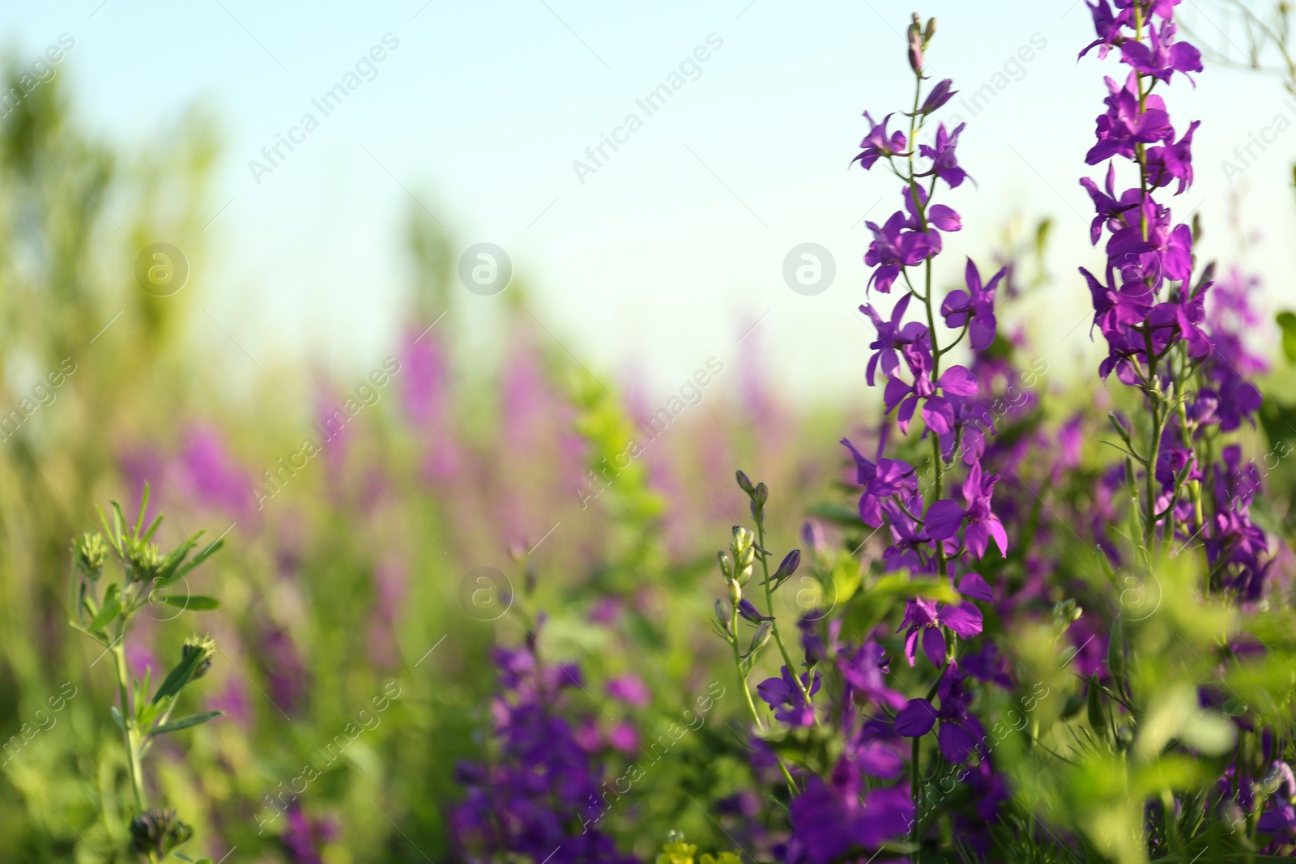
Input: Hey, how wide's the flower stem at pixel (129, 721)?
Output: 0.3 cm
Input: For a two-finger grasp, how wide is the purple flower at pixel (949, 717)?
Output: 2.0 cm
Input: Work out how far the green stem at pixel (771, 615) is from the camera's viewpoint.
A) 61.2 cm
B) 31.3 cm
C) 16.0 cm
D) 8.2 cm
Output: B
